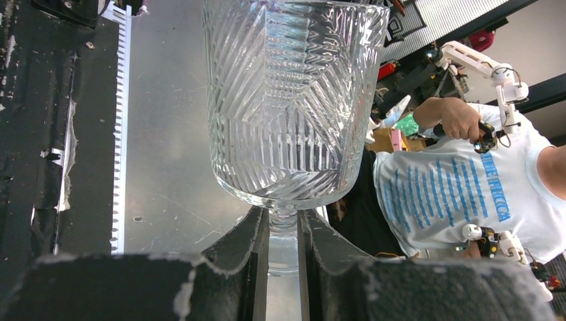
How far do you reckon the surface at x=538, y=65 is from the surface at x=275, y=172, in cm? A rough figure will do. -> Going straight from the surface at x=538, y=65 to the surface at x=275, y=172 covers 410 cm.
So is the surface at x=35, y=194 further from the camera than 66 cm, would you say? (Y/N) -> N
which is nearer, the surface at x=91, y=143 or the surface at x=361, y=17 -> For the surface at x=91, y=143 versus the surface at x=361, y=17, closer to the camera is the surface at x=361, y=17.
What distance separates the surface at x=275, y=172 from the camera, in cm? A rough figure will do. -> The camera sees the surface at x=275, y=172 at a depth of 10 cm.
